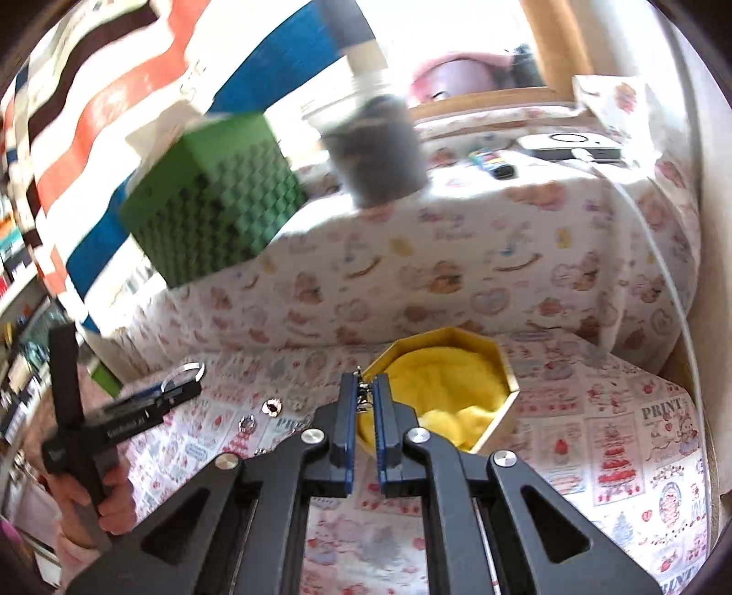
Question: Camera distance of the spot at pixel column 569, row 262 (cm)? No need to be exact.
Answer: 18 centimetres.

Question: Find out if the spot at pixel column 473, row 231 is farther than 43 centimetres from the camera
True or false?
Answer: false

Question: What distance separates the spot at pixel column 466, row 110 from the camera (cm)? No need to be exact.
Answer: Somewhere near 24 centimetres.

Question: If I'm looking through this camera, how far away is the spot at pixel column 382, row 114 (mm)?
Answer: That's 168 millimetres.

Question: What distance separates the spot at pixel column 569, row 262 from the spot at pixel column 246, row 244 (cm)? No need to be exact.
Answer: Somewhere around 27 centimetres.

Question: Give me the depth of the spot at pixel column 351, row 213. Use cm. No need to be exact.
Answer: Estimated at 22 centimetres.

